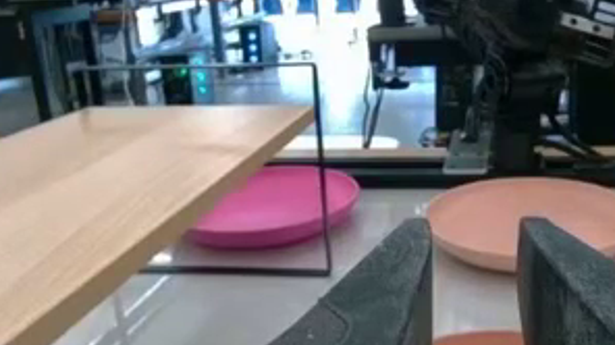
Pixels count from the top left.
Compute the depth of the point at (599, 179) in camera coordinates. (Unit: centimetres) 70.8 cm.
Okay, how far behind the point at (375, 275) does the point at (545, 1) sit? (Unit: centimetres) 44.3 cm.
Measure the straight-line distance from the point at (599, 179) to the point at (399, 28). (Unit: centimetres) 50.7 cm.
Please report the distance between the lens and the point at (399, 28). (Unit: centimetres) 111.4 cm.
